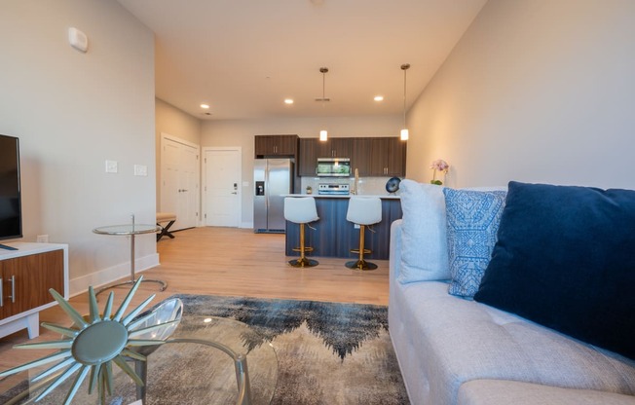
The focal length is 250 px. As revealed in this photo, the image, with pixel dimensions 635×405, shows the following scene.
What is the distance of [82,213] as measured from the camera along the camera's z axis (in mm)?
2369

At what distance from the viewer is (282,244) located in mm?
4676

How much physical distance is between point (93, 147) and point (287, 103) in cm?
376

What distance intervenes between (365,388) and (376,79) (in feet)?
14.1

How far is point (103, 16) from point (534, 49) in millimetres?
3823

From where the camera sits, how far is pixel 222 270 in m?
3.08

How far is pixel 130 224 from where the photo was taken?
9.05 feet

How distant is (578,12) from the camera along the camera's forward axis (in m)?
1.49

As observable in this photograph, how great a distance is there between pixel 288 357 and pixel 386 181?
535 cm

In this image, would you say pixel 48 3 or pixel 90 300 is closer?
pixel 90 300

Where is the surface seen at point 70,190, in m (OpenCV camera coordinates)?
(-2.20, -0.11, 2.27)

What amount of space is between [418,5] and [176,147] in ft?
17.9

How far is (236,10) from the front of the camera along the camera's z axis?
8.87ft

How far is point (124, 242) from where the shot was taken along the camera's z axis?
111 inches

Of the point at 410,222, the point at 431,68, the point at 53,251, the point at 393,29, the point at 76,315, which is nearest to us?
the point at 76,315

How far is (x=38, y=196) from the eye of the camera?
6.72ft

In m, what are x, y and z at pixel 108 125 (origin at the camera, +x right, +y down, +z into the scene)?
(-2.12, -0.79, 2.58)

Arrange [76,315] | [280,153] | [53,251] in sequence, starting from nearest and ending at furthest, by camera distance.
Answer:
[76,315] → [53,251] → [280,153]

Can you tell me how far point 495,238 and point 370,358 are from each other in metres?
0.95

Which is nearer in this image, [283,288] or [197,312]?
[197,312]

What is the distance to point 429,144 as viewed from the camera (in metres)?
4.26

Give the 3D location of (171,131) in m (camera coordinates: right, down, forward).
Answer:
(-3.27, -1.59, 5.72)

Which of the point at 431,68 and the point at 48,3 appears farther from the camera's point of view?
the point at 431,68
